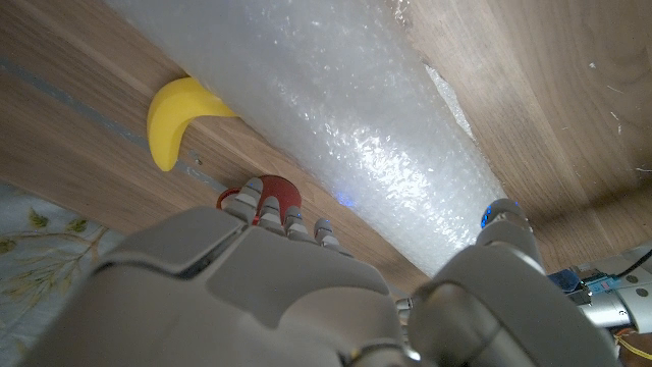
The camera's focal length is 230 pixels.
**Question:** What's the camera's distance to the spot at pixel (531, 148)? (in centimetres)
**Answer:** 26.8 centimetres.

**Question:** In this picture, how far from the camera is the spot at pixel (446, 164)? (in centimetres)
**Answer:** 17.0 centimetres.

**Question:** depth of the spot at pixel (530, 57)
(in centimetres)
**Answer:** 21.0 centimetres.

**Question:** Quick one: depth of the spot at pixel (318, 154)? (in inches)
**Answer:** 6.1 inches.

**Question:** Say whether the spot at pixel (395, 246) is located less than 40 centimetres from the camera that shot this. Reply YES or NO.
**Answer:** YES.

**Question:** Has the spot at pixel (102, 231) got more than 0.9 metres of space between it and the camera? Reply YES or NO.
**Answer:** NO.

